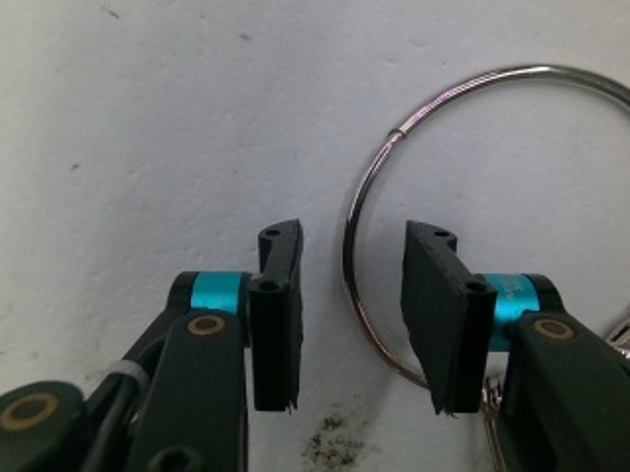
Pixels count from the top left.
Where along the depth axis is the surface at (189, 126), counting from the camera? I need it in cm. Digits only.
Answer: 10.7
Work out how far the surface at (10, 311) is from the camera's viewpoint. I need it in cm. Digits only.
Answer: 12.2
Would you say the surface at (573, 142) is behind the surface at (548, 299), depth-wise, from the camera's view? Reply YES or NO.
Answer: YES.
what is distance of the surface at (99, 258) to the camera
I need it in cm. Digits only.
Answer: 11.7
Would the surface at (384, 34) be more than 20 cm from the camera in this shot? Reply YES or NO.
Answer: NO.
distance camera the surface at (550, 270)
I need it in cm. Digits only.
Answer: 11.5
